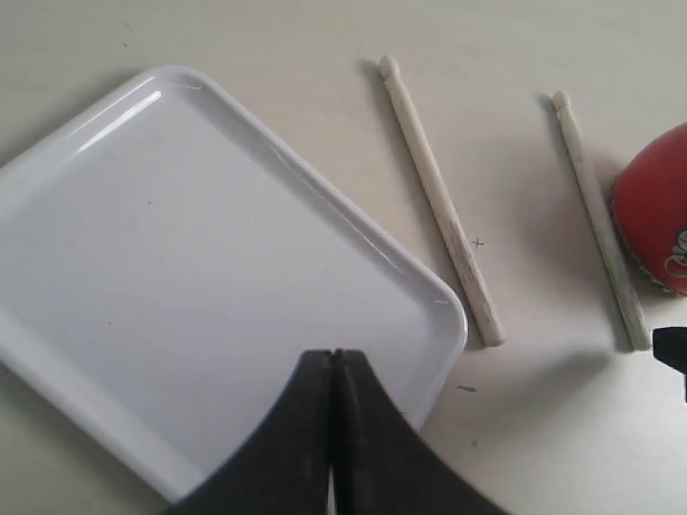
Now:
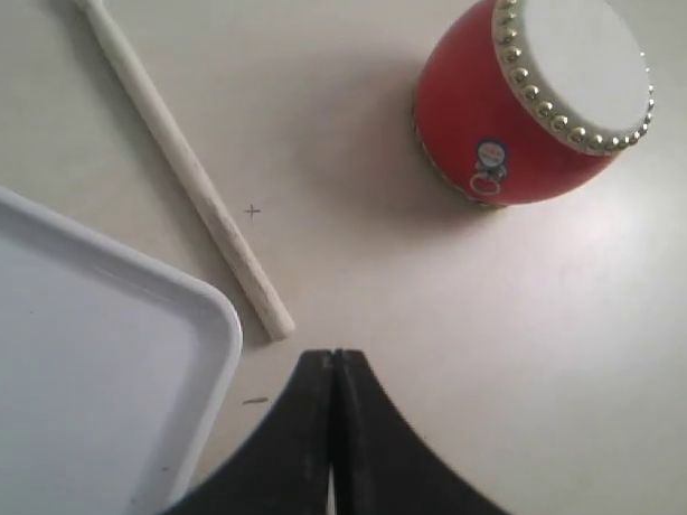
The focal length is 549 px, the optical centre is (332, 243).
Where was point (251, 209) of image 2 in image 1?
[476, 242]
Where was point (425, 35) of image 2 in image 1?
[624, 144]
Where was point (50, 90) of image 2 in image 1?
[358, 125]
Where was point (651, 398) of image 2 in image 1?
out of view
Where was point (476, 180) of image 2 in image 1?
[670, 262]
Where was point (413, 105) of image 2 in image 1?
[612, 195]
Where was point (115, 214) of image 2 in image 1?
[387, 219]
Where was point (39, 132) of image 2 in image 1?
[348, 152]
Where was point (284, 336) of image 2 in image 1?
[498, 343]
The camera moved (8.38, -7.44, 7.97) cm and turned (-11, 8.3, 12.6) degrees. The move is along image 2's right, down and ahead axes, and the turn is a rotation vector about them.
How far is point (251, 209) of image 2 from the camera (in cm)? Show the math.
Same point in image 1: (476, 242)
Lens distortion: small
Corrected for the turn = (476, 242) rotated by (11, -8.3, -12.6) degrees = (381, 114)
Disparity in x = 381 - 251 = 130 px
Pixels from centre = 381 - 332 = 49 px
Depth = (focal length * move right - pixels from centre * move ahead) / disparity = (549 * 8.38 - 49 * 7.97) / 130 = (4600.62 - 390.53) / 130 = 4210.09 / 130 = 32.4 cm
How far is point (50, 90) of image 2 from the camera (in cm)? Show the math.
Same point in image 1: (358, 125)
Lens distortion: small
Corrected for the turn = (358, 125) rotated by (11, -8.3, -12.6) degrees = (237, 14)
Disparity in x = 237 - 50 = 187 px
Pixels from centre = 237 - 332 = -95 px
Depth = (focal length * move right - pixels from centre * move ahead) / disparity = (549 * 8.38 - (-95) * 7.97) / 187 = (4600.62 - (-757.15)) / 187 = 5357.77 / 187 = 28.7 cm
